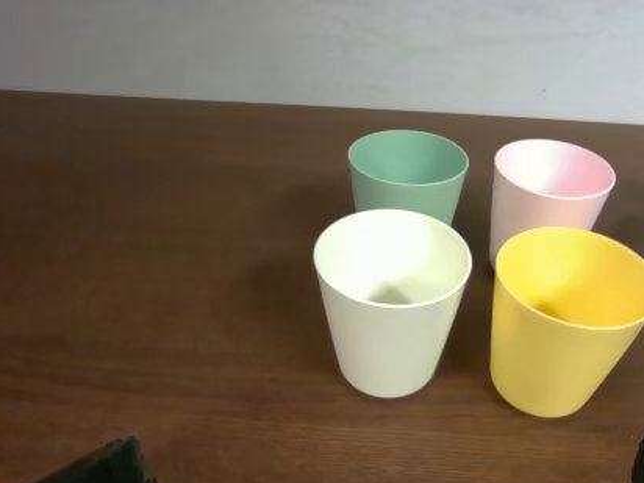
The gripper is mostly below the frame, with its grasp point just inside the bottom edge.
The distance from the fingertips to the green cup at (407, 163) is 30 cm.
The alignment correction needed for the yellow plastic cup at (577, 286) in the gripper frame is 10 cm to the right and 6 cm down.
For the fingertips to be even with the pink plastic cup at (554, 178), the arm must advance 29 cm.
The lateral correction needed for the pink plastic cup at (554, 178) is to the right.
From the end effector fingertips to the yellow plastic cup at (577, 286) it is 22 cm.
